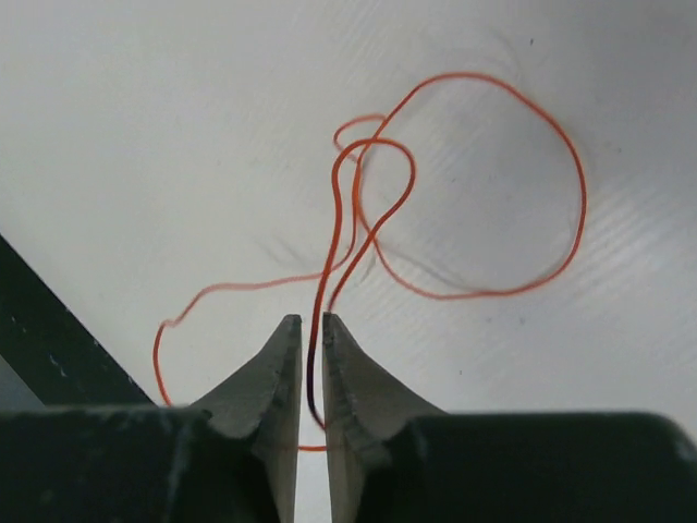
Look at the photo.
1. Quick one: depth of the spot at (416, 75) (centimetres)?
23.6
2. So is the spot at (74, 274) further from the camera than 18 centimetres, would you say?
Yep.
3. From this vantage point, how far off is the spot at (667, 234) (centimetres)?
22.0
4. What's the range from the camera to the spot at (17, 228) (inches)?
15.1
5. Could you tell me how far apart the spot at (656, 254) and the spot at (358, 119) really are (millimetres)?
157
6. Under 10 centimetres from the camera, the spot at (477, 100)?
Nope.
